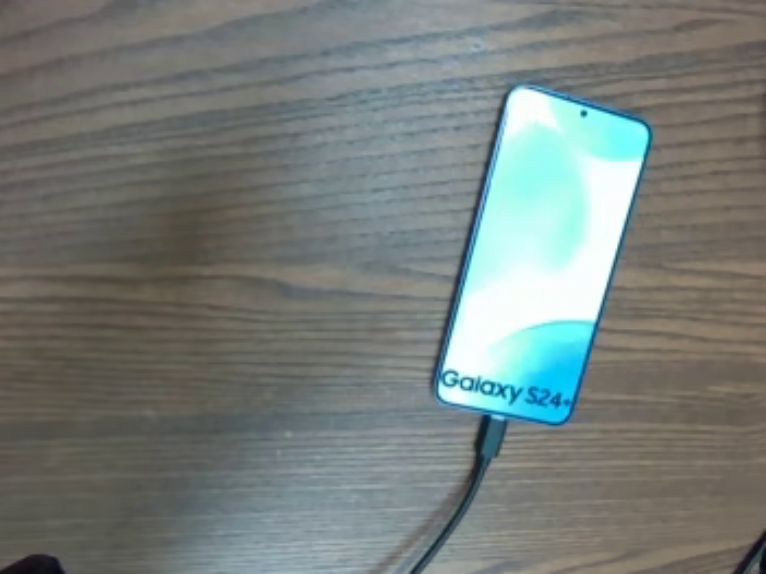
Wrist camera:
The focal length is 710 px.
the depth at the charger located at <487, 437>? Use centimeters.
approximately 36.7 cm
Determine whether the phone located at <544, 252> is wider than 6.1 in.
no
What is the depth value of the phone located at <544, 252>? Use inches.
approximately 13.7 in
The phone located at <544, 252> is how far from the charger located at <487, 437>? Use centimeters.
approximately 9.9 cm
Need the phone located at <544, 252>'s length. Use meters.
approximately 0.158 m
